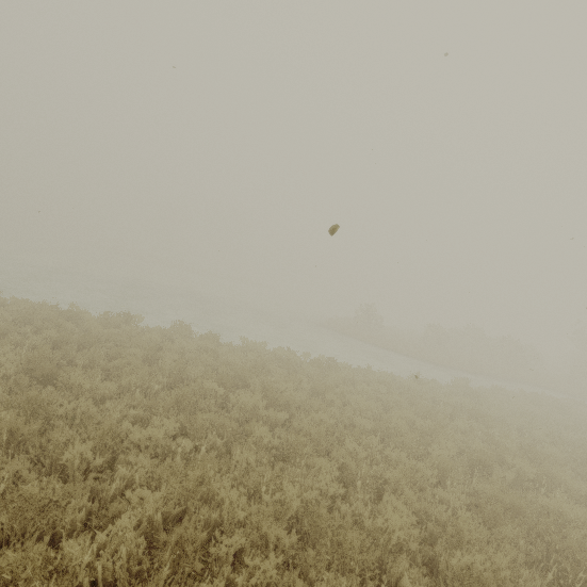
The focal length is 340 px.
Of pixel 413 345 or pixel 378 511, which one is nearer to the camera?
pixel 378 511

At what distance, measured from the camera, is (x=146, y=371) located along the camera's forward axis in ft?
26.1

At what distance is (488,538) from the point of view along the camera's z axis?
18.7 feet

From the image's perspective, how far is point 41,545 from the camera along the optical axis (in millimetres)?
3017

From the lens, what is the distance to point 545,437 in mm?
11566

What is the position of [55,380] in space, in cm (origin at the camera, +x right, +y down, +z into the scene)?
(-471, 173, 662)

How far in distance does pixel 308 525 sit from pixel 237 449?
5.90 ft

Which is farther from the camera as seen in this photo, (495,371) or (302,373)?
(495,371)

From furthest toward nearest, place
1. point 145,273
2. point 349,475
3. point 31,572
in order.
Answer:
point 145,273 → point 349,475 → point 31,572

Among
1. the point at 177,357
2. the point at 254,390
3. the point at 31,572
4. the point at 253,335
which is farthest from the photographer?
the point at 253,335

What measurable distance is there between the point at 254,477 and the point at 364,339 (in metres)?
23.4

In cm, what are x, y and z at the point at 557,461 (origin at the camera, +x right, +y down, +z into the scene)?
(691, 441, 945)

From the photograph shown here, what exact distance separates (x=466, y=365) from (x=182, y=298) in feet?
71.5

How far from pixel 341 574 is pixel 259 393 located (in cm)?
478

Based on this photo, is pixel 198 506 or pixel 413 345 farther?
pixel 413 345

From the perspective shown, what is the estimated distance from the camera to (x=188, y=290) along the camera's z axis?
3213cm

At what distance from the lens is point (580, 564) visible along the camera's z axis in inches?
219

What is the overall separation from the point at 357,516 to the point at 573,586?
3.11 meters

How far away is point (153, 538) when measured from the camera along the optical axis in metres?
4.27
